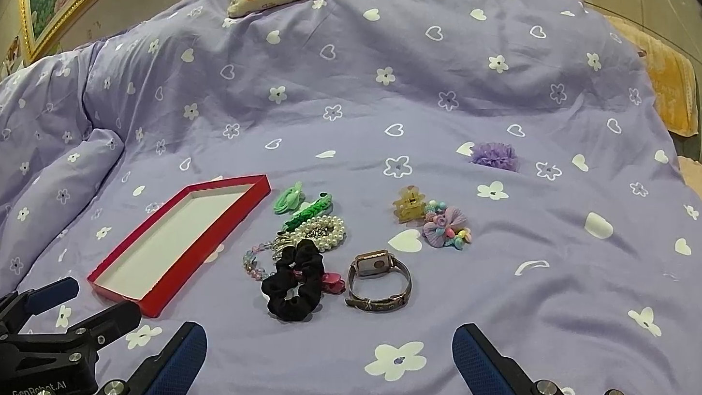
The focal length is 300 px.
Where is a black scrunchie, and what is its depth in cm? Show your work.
Pixel: (306, 259)
Endpoints: (275, 315), (318, 250)
Size in pixels = sqrt((318 - 275)^2 + (315 - 250)^2) = 78 px
Physical size ≈ 7.4 cm
Depth = focal length * physical size / size in pixels = 300 * 7.4 / 78 = 28.5 cm
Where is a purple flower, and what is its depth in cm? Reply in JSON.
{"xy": [489, 154], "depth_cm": 37.1}
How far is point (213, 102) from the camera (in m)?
0.648
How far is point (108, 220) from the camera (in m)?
0.564
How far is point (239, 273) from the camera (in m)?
0.329
